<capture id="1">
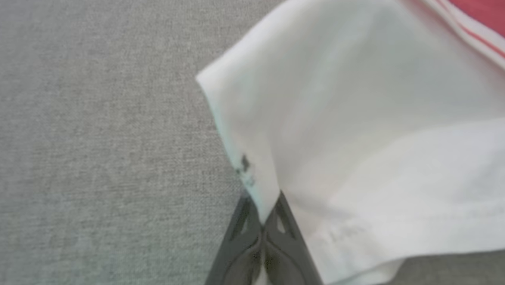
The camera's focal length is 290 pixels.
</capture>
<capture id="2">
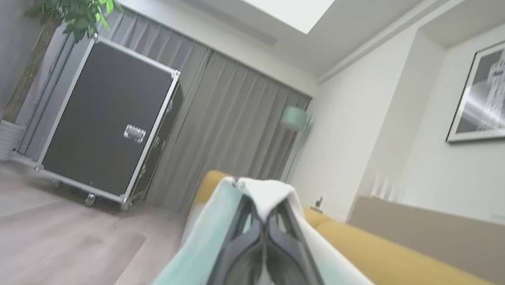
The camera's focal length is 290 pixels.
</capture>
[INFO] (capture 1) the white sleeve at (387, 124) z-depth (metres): 0.102
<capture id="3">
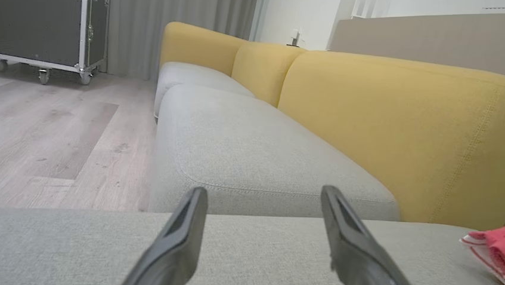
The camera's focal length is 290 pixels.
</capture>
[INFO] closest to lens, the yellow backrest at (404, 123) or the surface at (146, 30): yellow backrest at (404, 123)
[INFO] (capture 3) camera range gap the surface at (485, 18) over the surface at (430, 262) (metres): 0.598
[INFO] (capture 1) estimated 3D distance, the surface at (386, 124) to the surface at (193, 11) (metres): 0.123
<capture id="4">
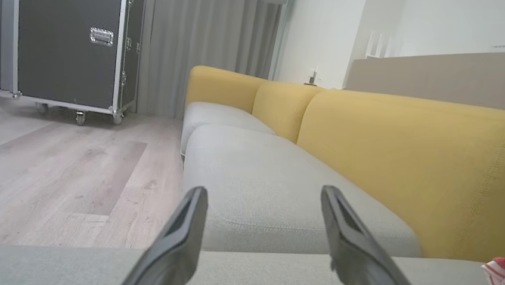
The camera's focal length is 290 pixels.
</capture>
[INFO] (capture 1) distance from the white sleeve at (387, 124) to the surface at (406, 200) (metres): 0.027
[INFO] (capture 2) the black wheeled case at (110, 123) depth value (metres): 2.390
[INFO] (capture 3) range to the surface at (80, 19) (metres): 2.111
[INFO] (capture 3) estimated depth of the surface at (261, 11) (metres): 3.282
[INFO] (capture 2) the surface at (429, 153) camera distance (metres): 1.831
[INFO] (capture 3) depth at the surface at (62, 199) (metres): 0.920
